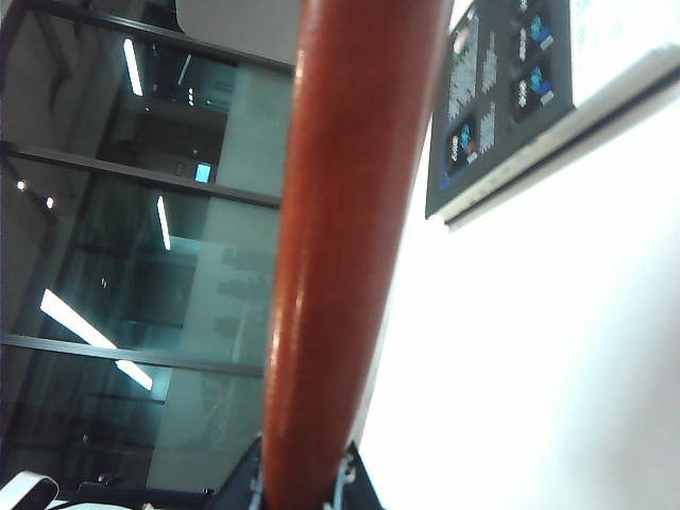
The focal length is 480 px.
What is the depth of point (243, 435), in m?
2.763
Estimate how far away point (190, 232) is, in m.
3.184
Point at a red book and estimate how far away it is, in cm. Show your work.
Location: (351, 213)
Endpoints: (279, 245), (396, 259)
Size in the image = √((396 - 279)² + (259 - 245)²) = 118 px
Actual size ≈ 1.8 cm
Depth = focal length · actual size / size in the image = 480 · 1.8 / 118 = 7.3 cm
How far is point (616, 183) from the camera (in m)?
0.240
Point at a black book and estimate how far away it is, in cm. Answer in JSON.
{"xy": [510, 95], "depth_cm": 31.2}
